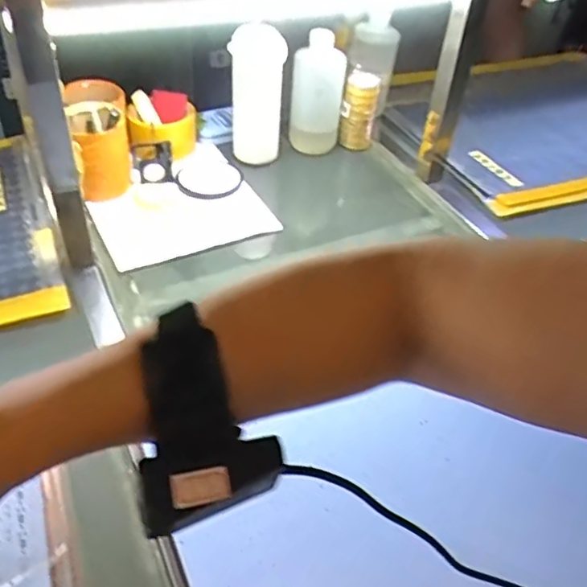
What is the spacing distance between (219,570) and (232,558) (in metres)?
0.013

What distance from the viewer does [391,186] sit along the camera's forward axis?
87.9 centimetres

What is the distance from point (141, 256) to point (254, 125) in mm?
253

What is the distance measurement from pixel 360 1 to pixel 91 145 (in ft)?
1.563

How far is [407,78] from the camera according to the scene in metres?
1.025

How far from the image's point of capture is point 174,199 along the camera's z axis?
2.648 ft

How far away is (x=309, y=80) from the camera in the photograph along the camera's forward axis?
84.8 centimetres

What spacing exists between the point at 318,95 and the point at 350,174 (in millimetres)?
123

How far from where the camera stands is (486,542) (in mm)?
541

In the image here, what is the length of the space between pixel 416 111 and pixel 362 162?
0.602ft

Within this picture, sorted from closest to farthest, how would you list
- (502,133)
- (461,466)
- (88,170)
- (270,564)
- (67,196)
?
(270,564)
(461,466)
(67,196)
(88,170)
(502,133)

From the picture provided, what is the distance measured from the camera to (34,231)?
0.723m

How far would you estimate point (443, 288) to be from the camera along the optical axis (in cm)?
27.7

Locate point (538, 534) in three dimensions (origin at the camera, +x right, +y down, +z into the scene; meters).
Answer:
(0.212, 0.208, 0.522)

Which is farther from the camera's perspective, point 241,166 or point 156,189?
point 241,166

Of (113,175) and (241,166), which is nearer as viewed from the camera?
(113,175)

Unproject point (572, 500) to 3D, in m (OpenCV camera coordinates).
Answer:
(0.234, 0.174, 0.506)

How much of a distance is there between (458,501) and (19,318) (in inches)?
18.53

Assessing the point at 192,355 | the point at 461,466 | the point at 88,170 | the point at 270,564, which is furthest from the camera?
the point at 88,170

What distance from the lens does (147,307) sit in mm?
657

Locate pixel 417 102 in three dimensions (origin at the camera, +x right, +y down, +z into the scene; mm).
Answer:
(211, -325, 1026)

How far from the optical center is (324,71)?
0.841 m

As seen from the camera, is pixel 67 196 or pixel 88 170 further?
pixel 88 170
